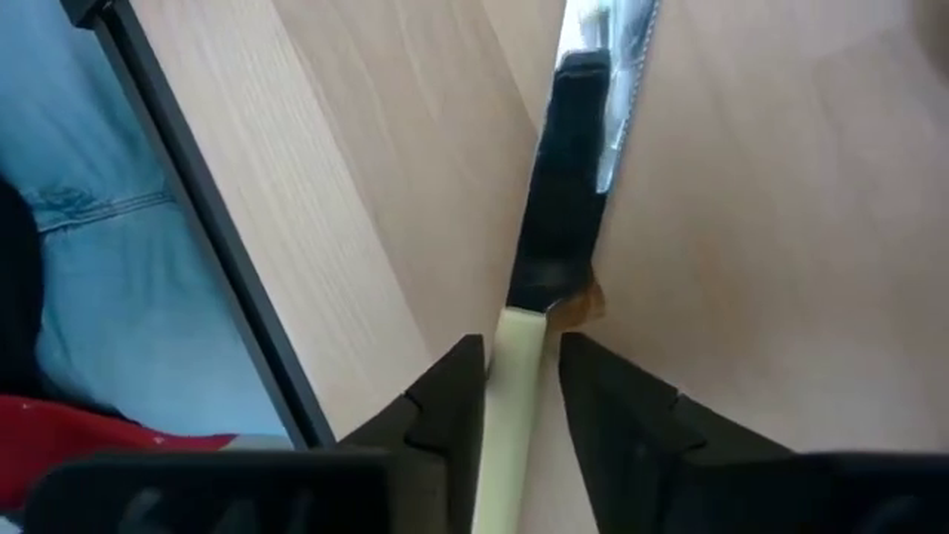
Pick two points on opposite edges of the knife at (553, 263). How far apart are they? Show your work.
True size ≈ 1.4 cm
Edges: (516, 255), (593, 273)
Size in pixels = √((593 - 516)² + (273 - 255)²) = 79 px
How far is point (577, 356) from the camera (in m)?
0.091
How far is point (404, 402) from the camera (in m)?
0.071
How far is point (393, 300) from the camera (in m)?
0.103
